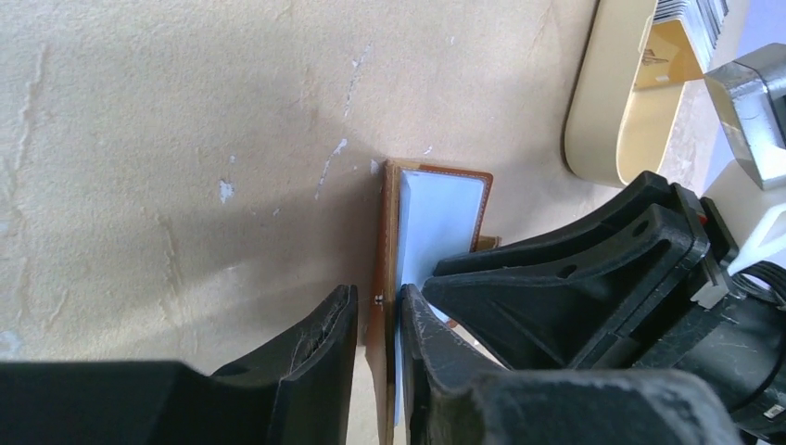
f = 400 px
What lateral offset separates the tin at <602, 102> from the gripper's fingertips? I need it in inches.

Roughly 5.8 inches right.

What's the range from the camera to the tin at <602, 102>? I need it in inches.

Estimated at 10.7 inches.

